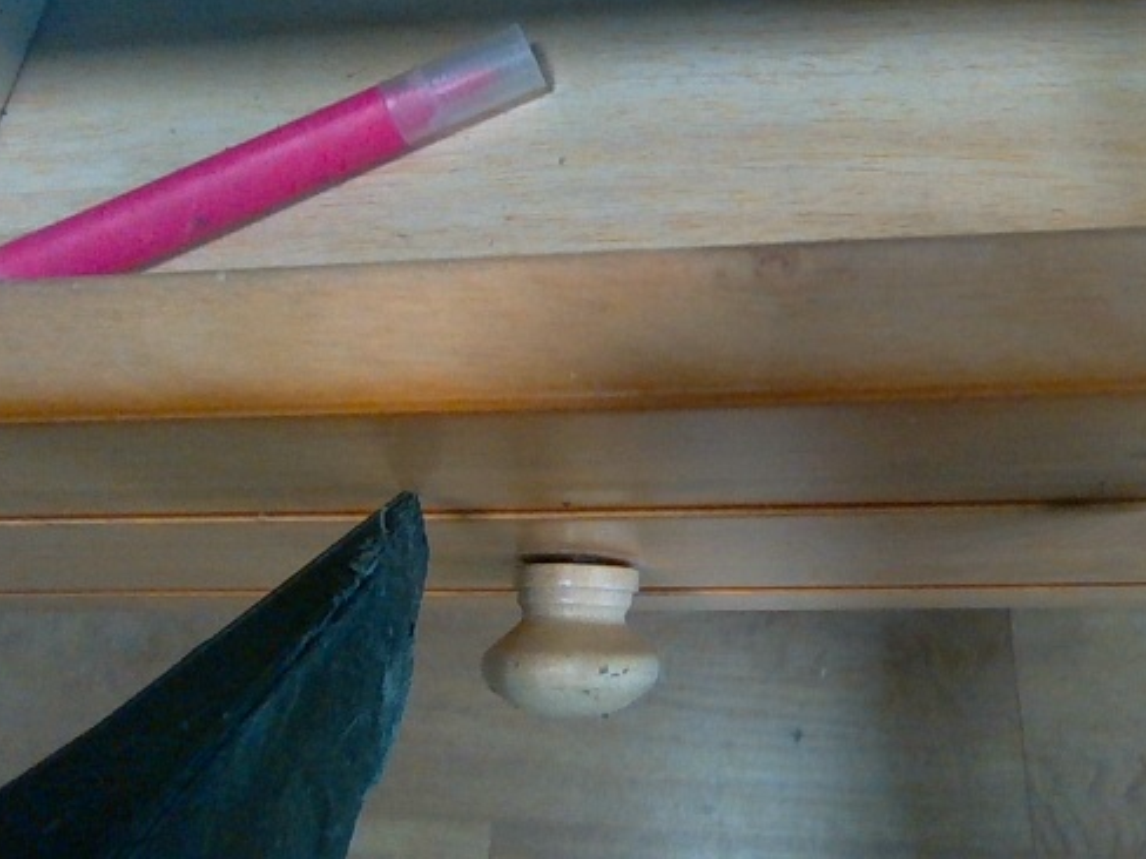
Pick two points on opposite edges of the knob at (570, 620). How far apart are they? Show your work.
Real span ~ 2.0 cm
Edges: (570, 552), (570, 717)
Apparent span = 717 - 552 = 165 px
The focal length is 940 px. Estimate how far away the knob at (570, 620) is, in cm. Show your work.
Distance from the camera = focal length * real span / apparent span = 940 * 2.0 / 165 = 11.4 cm
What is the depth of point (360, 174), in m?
0.20
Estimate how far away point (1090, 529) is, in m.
0.11
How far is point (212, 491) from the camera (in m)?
0.10
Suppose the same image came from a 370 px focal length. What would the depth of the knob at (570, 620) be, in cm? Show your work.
Distance from the camera = focal length * real span / apparent span = 370 * 2.0 / 165 = 4.5 cm
